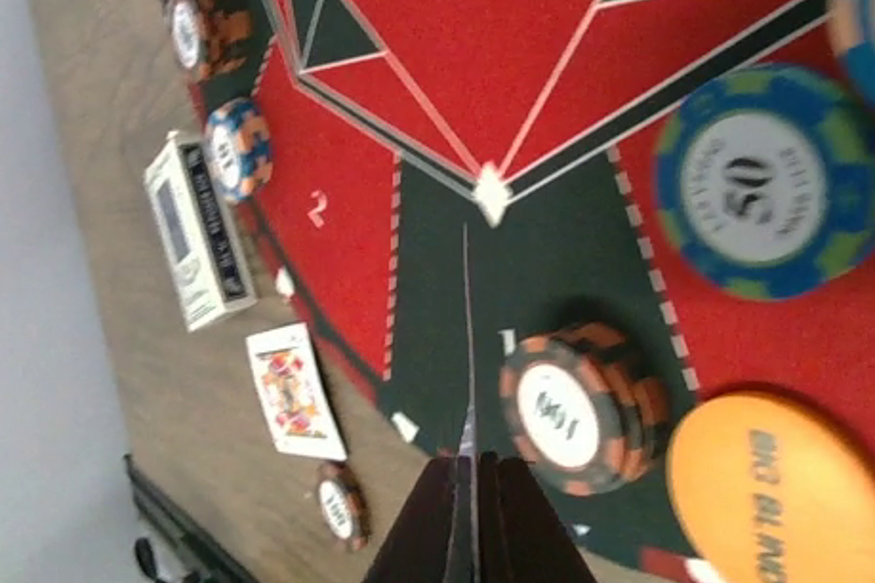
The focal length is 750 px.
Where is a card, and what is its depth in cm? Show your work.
Position in the image: (304, 429)
Opposite edges: (272, 331), (312, 456)
Size in the image = √((312 - 272)² + (456 - 331)²) = 131 px
True size ≈ 6.2 cm
Depth = focal length · true size / size in the image = 750 · 6.2 / 131 = 35.5 cm
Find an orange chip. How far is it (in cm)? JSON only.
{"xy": [778, 498], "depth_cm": 14.7}
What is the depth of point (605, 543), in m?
0.197
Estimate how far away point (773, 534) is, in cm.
15.0
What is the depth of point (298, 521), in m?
0.387
